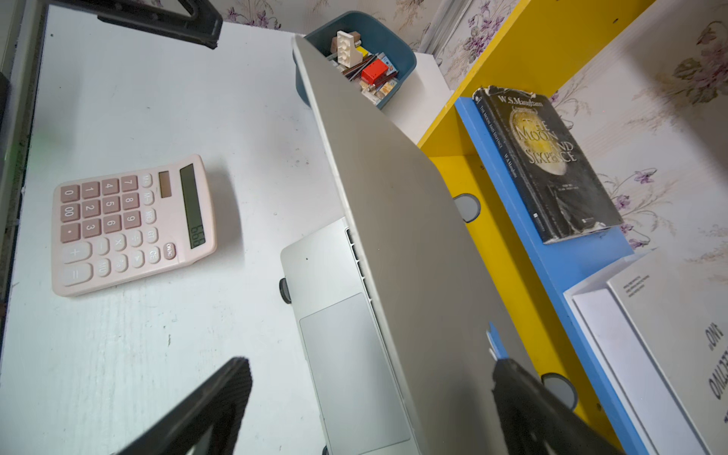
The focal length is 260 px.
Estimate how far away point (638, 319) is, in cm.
23.7
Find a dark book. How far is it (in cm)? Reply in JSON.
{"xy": [570, 206], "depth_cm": 31.7}
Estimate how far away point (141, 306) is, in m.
0.262
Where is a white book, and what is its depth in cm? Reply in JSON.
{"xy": [643, 327], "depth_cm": 23.6}
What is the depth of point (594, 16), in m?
0.312
